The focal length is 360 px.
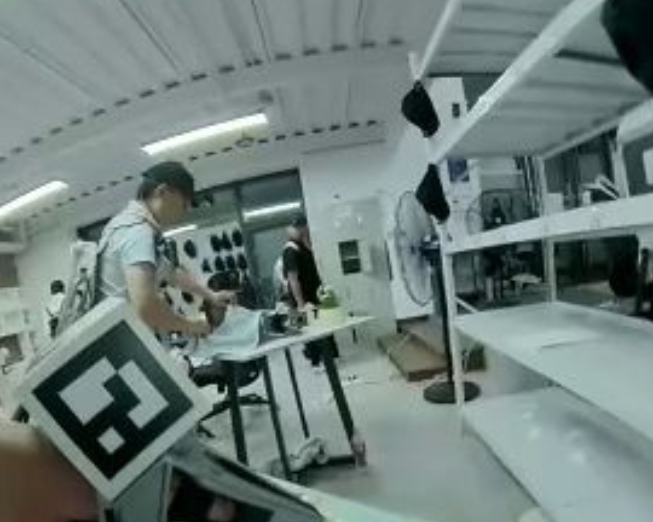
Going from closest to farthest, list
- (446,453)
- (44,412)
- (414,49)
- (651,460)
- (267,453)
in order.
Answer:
(44,412) < (651,460) < (446,453) < (267,453) < (414,49)

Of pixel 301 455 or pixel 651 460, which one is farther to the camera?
pixel 301 455

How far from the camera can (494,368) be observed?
2.649 metres

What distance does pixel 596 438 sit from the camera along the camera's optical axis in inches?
43.47

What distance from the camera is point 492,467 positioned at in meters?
1.340

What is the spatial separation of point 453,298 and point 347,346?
2875 millimetres

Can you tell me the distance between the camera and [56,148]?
10.382 feet

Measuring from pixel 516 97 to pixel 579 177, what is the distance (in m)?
5.434

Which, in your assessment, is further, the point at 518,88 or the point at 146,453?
the point at 518,88

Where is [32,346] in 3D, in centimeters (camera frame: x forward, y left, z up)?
(444.2, 422.5, -92.9)

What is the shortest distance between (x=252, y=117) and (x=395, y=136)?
2.135m

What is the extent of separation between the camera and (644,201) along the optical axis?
0.529m

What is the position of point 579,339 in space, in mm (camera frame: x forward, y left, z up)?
(1008, -810, -206)

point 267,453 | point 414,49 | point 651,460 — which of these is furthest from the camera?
point 414,49

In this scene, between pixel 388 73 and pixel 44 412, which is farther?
pixel 388 73

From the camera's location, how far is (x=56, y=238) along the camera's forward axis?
15.336ft

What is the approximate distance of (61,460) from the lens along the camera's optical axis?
14.2 cm

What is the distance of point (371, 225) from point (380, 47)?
6.820ft

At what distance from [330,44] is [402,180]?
6.934 feet

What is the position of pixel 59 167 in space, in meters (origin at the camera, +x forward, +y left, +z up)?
(3.724, 2.882, 1.181)

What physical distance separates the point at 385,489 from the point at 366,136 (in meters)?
4.401

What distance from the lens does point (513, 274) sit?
16.464ft

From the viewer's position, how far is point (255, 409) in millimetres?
2782
